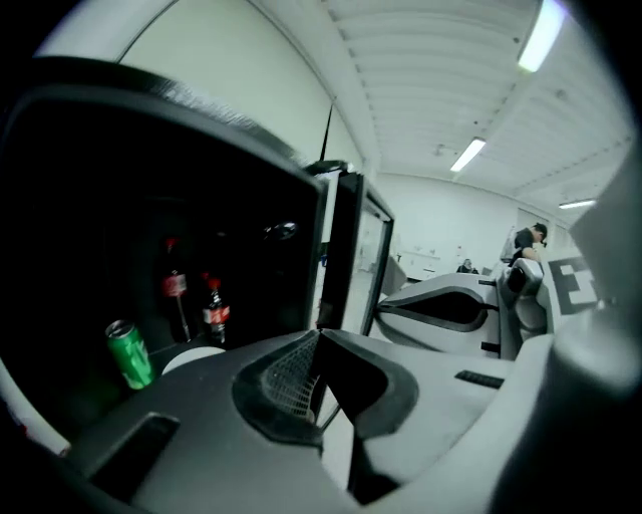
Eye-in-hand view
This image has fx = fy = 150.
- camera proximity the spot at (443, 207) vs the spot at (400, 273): spot at (400, 273)
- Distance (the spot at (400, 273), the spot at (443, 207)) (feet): 10.9
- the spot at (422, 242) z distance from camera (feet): 11.2
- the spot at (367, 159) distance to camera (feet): 9.6
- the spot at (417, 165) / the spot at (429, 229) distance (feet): 5.5
